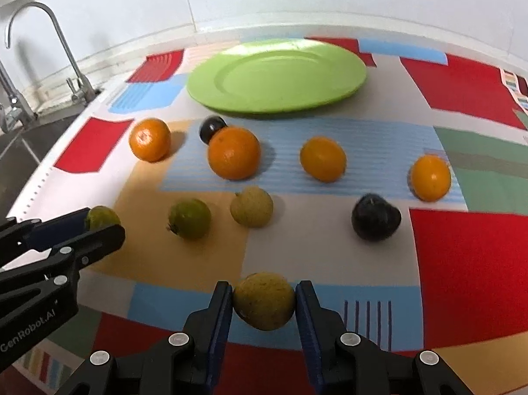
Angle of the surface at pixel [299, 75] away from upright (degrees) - 88 degrees
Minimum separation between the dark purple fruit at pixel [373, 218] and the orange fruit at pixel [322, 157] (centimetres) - 2.9 cm
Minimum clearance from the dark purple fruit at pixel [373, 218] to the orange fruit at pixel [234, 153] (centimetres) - 7.3 cm
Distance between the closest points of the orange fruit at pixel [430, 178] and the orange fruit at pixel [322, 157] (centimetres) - 4.9 cm
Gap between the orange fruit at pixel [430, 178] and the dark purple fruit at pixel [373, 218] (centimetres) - 3.6 cm
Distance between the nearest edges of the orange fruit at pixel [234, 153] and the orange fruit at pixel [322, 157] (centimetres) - 2.9 cm
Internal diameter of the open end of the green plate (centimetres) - 18.8 cm
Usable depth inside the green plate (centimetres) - 1.5 cm
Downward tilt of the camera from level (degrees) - 50 degrees
